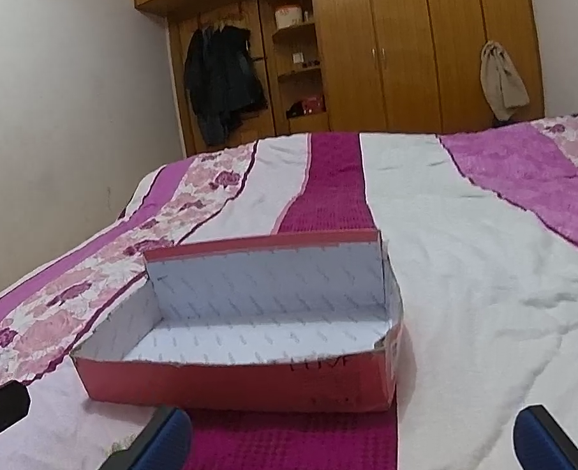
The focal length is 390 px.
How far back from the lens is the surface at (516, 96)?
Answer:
Around 2.27 m.
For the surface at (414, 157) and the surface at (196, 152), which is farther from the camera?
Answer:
The more distant is the surface at (196, 152).
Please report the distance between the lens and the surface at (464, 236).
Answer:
Estimated at 0.52 m.
